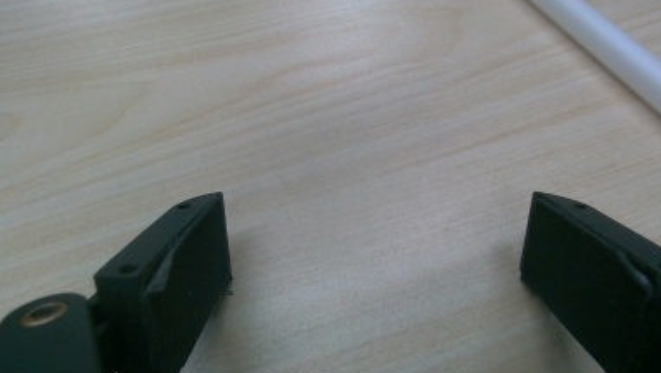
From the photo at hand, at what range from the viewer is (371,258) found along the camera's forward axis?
10.6 cm

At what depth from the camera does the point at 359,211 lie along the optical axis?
0.11 m

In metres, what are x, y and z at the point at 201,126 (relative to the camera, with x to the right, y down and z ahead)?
(-0.044, -0.020, 0.130)

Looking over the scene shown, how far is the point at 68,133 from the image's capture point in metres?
0.13

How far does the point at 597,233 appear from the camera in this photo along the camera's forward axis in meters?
0.07

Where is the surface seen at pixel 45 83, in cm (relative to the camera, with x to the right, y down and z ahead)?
(-10.5, -3.8, 14.1)

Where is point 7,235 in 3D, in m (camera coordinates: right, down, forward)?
(-0.095, 0.014, 0.111)

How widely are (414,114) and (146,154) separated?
0.300 ft

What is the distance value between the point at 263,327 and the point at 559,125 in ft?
0.39

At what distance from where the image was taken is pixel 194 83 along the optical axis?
0.14m

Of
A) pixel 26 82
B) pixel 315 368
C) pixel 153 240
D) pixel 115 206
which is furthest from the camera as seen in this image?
pixel 26 82

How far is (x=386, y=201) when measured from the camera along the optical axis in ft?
0.38

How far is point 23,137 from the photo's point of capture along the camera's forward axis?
129mm

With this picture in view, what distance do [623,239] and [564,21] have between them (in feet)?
0.42

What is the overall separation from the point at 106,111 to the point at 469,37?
14.1 centimetres

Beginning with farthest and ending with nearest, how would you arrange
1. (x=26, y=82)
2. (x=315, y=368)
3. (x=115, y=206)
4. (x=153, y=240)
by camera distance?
(x=26, y=82) > (x=115, y=206) > (x=315, y=368) > (x=153, y=240)

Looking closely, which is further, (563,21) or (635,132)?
(563,21)

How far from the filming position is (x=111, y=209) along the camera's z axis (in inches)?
4.53

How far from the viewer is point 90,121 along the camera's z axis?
132mm

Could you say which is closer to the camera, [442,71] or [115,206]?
[115,206]

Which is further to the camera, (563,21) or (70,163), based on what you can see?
(563,21)

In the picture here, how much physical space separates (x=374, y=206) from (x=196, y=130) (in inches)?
2.60
